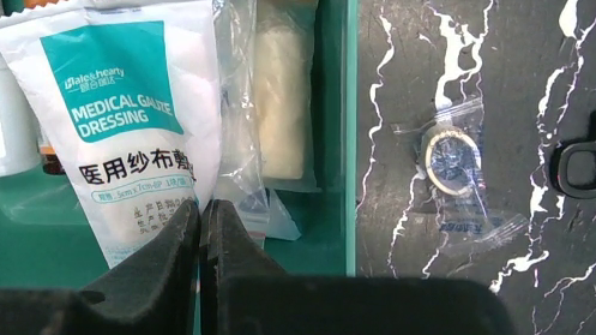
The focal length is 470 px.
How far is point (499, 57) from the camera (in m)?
0.25
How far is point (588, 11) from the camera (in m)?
0.24
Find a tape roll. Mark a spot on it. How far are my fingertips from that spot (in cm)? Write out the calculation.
Where the fingertips would meet: at (203, 209), depth ≈ 14.9 cm
Tape roll: at (450, 156), depth ≈ 24.7 cm
Ahead = object depth - fingertip depth = 24.7 - 14.9 = 9.8 cm
Right of the fingertips ≈ 12.5 cm
Down from the fingertips ≈ -1.6 cm
Straight-line distance = √(ahead² + right² + down²) = √(9.8² + 12.5² + (-1.6)²) = 16.0 cm
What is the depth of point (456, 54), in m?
0.25
